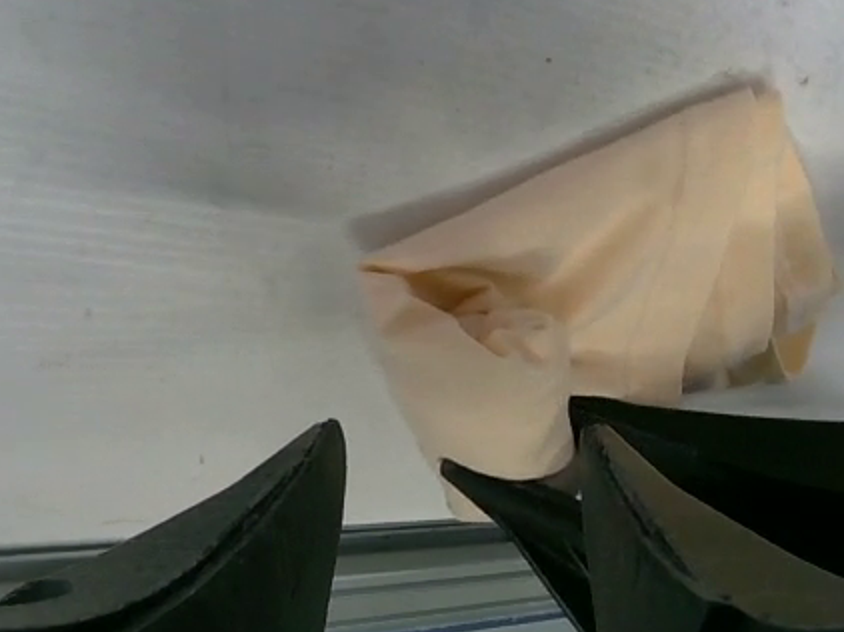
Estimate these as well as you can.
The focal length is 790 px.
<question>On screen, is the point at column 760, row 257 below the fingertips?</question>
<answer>no</answer>
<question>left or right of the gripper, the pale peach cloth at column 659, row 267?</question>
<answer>right</answer>
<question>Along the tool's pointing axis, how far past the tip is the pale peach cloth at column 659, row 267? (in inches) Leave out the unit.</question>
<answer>2.5</answer>
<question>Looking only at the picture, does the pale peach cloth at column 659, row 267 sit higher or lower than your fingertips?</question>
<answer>higher</answer>
